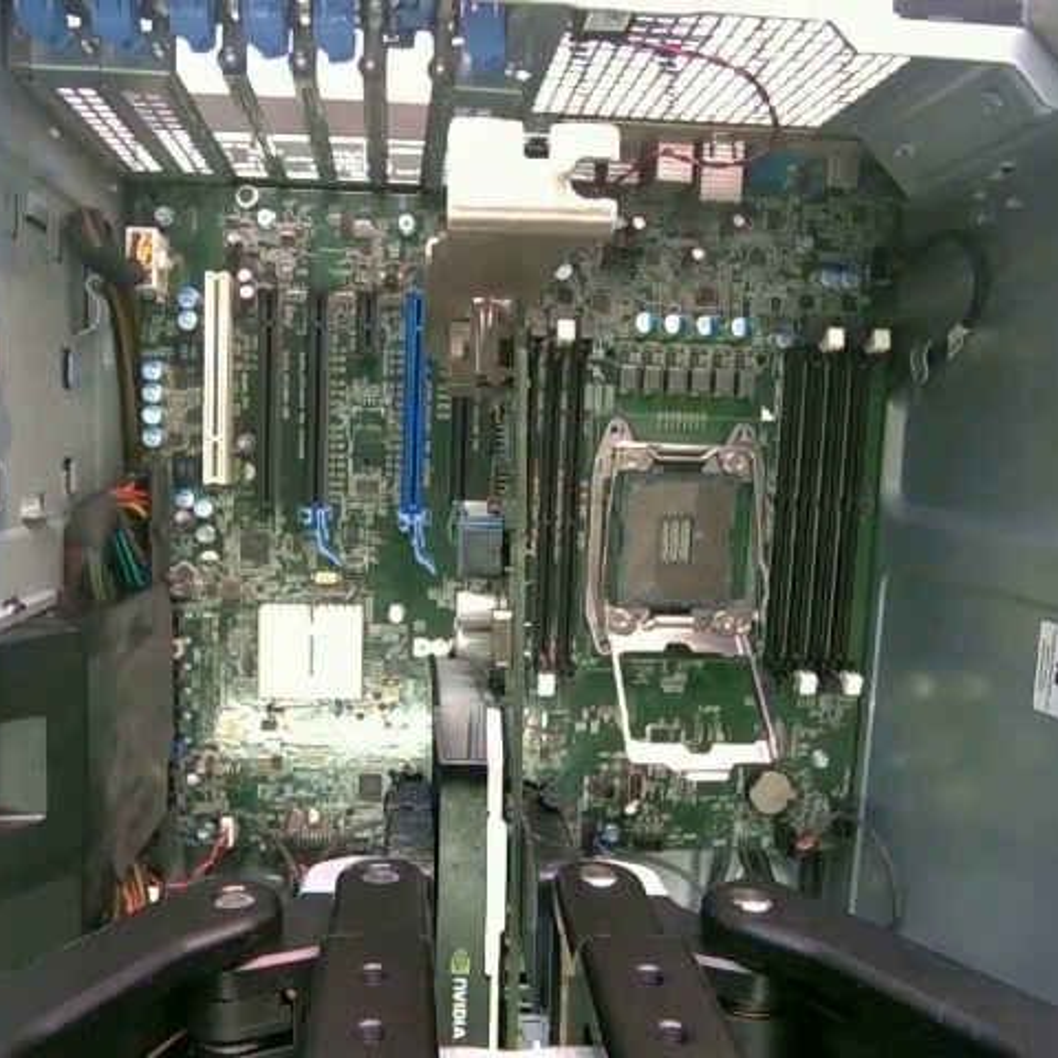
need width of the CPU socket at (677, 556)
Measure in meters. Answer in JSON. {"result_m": 0.080}
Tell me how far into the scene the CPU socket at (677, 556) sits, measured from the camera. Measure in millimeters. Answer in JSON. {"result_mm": 381}
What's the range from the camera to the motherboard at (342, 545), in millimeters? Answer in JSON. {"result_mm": 375}
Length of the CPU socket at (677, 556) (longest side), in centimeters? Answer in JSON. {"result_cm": 13.7}
